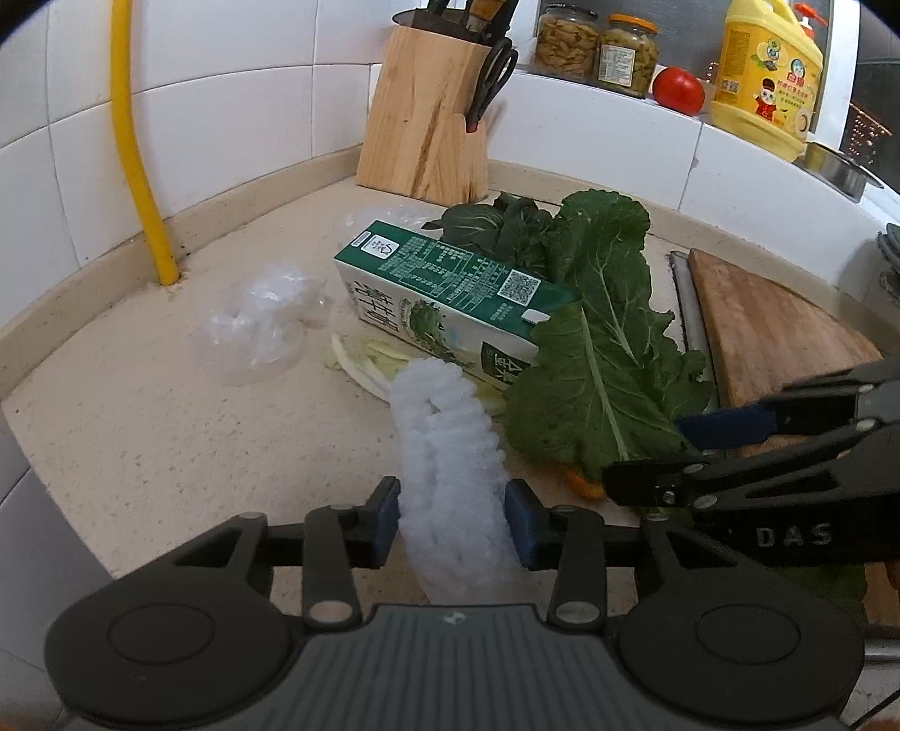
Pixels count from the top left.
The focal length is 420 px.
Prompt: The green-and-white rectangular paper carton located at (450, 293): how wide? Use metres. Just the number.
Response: 0.061

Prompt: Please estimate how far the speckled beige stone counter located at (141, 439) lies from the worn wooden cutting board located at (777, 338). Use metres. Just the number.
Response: 0.458

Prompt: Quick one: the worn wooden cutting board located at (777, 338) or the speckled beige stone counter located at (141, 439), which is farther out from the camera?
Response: worn wooden cutting board

